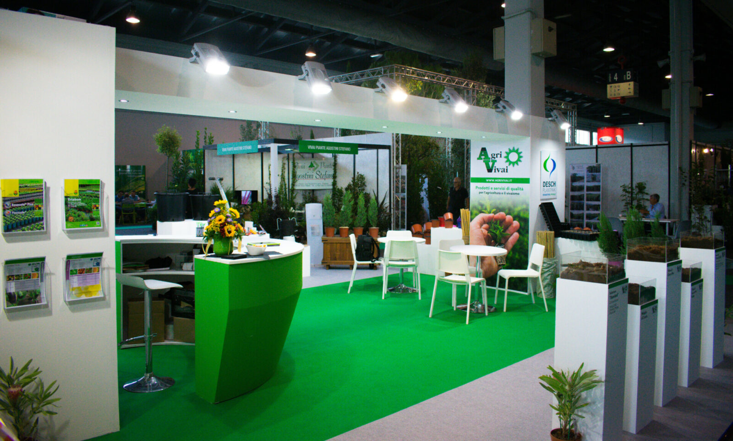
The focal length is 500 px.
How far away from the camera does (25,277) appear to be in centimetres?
282

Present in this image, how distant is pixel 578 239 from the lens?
7105mm

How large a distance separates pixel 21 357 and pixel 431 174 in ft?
38.3

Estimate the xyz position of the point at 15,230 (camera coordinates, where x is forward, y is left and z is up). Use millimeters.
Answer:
(2766, 1951, -57)

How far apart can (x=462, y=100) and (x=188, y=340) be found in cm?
413

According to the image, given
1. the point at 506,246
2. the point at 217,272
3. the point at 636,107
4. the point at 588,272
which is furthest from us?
the point at 636,107

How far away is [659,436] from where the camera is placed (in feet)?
10.2

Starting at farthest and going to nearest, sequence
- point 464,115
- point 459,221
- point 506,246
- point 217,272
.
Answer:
point 459,221
point 506,246
point 464,115
point 217,272

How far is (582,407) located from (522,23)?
6.32 meters

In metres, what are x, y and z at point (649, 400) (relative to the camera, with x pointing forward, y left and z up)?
(3.27, -1.86, -1.18)

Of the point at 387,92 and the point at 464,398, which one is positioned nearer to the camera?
the point at 464,398

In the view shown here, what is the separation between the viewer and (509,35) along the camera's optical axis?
7.77 metres

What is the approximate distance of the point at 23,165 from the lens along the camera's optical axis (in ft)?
9.14

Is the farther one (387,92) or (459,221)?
(459,221)

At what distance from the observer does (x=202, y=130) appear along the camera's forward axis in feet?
59.6

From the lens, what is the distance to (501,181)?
7.63 metres

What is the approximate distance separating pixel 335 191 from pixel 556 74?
8.45 m

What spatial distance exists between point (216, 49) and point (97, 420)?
2.81 m

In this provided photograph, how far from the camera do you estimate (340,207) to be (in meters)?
11.8

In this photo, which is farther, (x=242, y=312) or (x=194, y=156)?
(x=194, y=156)

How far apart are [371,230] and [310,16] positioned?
4252mm

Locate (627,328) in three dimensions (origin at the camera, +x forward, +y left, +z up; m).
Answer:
(3.12, -1.64, -0.68)

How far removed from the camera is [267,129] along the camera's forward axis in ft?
48.2
